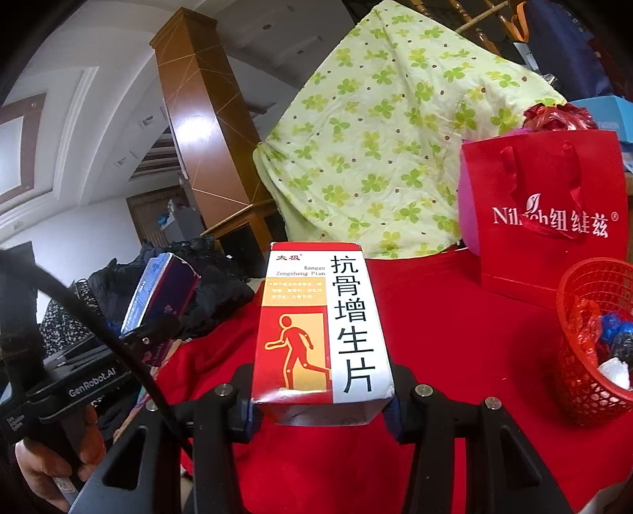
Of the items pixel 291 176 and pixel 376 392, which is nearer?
pixel 376 392

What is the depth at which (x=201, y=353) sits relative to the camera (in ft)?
2.242

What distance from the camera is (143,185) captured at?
364.4 centimetres

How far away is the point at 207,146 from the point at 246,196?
1.340ft

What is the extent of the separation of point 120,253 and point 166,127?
237.4 centimetres

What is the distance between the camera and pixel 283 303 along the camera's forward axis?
0.320 ft

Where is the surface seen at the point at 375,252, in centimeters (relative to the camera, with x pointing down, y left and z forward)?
(-11.5, -23.7, 103.5)

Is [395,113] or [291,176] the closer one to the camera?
[395,113]

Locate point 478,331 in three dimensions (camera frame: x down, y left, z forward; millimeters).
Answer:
(101, -300, 385)

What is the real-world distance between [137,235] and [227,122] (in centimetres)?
390.0

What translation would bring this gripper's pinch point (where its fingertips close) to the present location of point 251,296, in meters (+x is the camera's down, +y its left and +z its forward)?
(0.039, 0.298, 0.898)

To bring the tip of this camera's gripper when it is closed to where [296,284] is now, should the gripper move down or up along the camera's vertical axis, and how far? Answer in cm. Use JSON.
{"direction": "up", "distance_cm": 3.4}

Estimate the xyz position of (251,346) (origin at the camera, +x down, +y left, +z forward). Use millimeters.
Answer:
(209, 212, 714)

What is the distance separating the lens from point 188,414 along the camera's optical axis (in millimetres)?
66

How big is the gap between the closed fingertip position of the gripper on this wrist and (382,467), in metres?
0.252

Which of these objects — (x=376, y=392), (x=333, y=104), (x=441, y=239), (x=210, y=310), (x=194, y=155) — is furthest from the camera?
(x=194, y=155)

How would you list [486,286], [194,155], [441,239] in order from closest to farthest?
1. [486,286]
2. [441,239]
3. [194,155]

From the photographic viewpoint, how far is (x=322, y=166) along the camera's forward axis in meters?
1.161

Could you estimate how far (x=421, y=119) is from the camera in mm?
835

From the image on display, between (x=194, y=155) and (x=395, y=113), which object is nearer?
(x=395, y=113)

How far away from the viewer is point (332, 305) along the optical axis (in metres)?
0.096

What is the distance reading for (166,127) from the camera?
2455 millimetres

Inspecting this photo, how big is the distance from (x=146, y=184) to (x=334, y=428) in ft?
17.321

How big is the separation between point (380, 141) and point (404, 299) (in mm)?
817

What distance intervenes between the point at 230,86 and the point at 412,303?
1.699 meters

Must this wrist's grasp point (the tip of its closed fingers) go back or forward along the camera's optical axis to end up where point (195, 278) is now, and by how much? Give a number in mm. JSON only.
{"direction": "forward", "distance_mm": 63}

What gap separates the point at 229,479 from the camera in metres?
0.042
